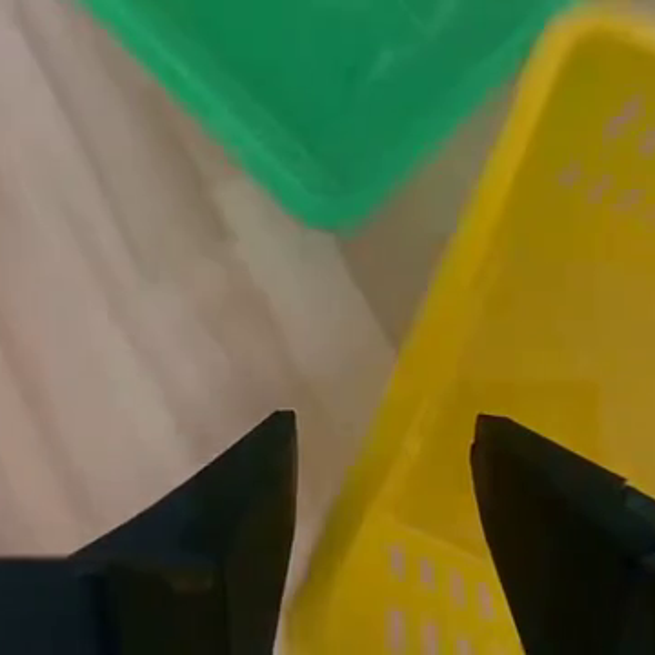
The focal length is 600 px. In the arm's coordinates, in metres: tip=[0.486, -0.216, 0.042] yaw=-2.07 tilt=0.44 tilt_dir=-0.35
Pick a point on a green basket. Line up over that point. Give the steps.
Green basket: at (324, 91)
Spot straight below the gripper: (390, 418)
Gap right in the image ≈ -0.016 m
Gap up in the image ≈ 0.081 m
Image right, in the arm's axes = (cos(yaw), sin(yaw)) = (cos(-2.07), sin(-2.07)) = (-0.479, -0.878)
Image up, in the arm's axes = (-sin(yaw), cos(yaw)) = (0.878, -0.479)
Move = gap right × image right + gap up × image up = -0.016 × (-0.479, -0.878) + 0.081 × (0.878, -0.479) = (0.079, -0.025) m
New position = tip + move = (0.486, -0.216) + (0.079, -0.025) = (0.565, -0.241) m
Distance to move = √(0.079² + (-0.025)²) = 0.083 m
Lined up before moving (within 0.02 m)? 0.083 ≥ 0.02, so no
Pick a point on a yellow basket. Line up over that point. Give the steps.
Yellow basket: at (632, 328)
Spot straight below the gripper: (390, 418)
Gap right in the image ≈ 0.054 m
Gap up in the image ≈ 0.022 m
Image right, in the arm's axes = (cos(yaw), sin(yaw)) = (cos(-2.07), sin(-2.07)) = (-0.479, -0.878)
Image up, in the arm's axes = (-sin(yaw), cos(yaw)) = (0.878, -0.479)
Move = gap right × image right + gap up × image up = 0.054 × (-0.479, -0.878) + 0.022 × (0.878, -0.479) = (-0.007, -0.058) m
New position = tip + move = (0.486, -0.216) + (-0.007, -0.058) = (0.479, -0.274) m
Distance to move = √((-0.007)² + (-0.058)²) = 0.058 m
Lined up before moving (within 0.02 m)? 0.058 ≥ 0.02, so no
